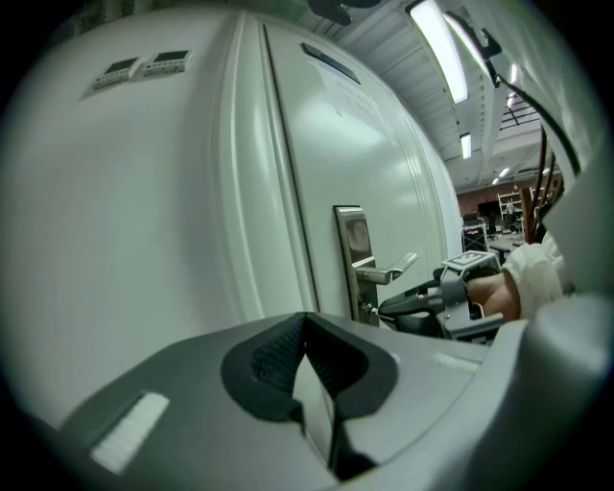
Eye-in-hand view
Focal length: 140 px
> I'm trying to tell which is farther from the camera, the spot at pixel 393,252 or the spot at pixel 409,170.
the spot at pixel 409,170
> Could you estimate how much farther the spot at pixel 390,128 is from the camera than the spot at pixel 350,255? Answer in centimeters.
around 23.0 cm
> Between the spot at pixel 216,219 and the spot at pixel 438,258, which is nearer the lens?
the spot at pixel 216,219
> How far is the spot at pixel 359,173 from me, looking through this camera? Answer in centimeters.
around 28.2 cm
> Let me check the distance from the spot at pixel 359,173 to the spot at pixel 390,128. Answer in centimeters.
around 44.0 cm
